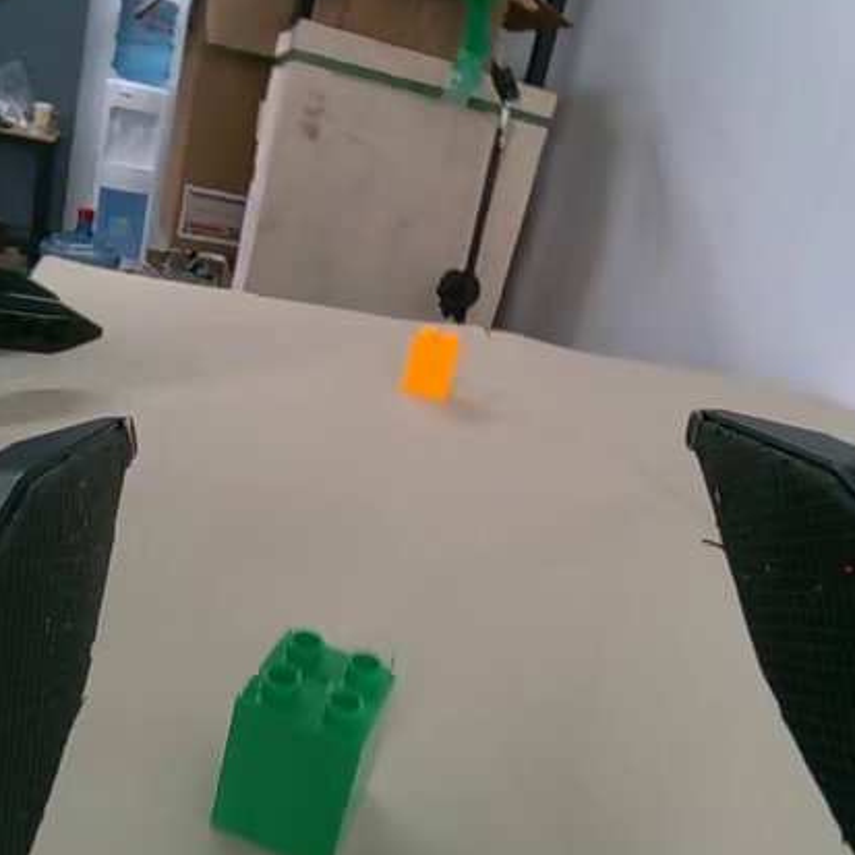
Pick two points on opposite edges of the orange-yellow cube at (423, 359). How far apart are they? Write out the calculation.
Real size ≈ 3.5 cm
Edge pixels: (406, 356), (456, 366)
Apparent size = √((456 - 406)² + (366 - 356)²) = 51 px
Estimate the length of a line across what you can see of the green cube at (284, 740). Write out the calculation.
Real size ≈ 3.2 cm
Edge pixels: (230, 722), (363, 767)
Apparent size = √((363 - 230)² + (767 - 722)²) = 140 px
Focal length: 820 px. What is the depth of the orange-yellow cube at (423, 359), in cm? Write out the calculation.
Distance = focal length × real size / apparent size = 820 × 3.5 / 51 = 56.3 cm
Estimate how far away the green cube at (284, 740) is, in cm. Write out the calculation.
Distance = focal length × real size / apparent size = 820 × 3.2 / 140 = 18.7 cm
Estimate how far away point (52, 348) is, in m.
0.440
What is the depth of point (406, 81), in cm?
124.8
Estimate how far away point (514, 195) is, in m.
1.337
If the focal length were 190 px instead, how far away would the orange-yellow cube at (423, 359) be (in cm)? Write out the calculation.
Distance = focal length × real size / apparent size = 190 × 3.5 / 51 = 13.0 cm
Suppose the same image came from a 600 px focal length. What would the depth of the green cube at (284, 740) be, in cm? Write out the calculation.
Distance = focal length × real size / apparent size = 600 × 3.2 / 140 = 13.7 cm
